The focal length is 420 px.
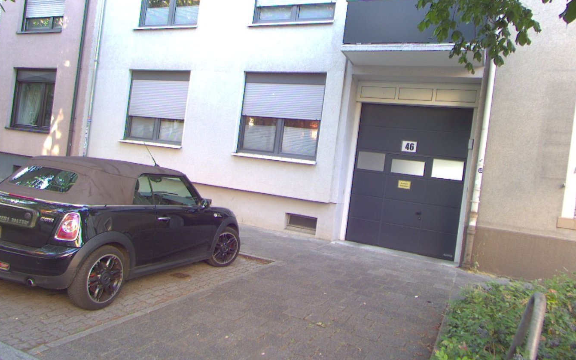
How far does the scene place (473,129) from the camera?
8.48m

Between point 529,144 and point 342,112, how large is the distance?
361cm

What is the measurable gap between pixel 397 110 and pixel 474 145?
1831 millimetres

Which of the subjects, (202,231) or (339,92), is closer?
(202,231)

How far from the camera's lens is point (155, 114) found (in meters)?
11.4

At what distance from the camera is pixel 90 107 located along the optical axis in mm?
12100

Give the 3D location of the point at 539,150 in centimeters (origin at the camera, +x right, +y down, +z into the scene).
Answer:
(448, -50, 750)

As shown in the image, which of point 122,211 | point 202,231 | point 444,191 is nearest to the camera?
point 122,211

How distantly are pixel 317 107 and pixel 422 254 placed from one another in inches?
149

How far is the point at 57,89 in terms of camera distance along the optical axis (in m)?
12.9

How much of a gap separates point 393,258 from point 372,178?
1.95 m

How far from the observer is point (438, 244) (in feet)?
28.8

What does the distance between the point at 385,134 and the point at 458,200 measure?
6.70 ft

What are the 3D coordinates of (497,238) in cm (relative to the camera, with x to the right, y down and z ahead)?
(381, 103, 767)

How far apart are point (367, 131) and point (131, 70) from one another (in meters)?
6.71

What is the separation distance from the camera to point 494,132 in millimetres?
7832

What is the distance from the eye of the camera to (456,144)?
869 cm

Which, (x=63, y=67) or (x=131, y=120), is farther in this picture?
(x=63, y=67)

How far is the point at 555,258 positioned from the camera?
726 cm

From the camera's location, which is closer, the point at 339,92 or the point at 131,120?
the point at 339,92

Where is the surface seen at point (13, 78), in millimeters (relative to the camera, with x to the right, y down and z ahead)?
(-8970, -3188, 13961)

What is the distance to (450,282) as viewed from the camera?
22.3ft

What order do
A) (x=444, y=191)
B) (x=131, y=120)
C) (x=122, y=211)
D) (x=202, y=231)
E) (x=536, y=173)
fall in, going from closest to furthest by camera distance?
(x=122, y=211), (x=202, y=231), (x=536, y=173), (x=444, y=191), (x=131, y=120)
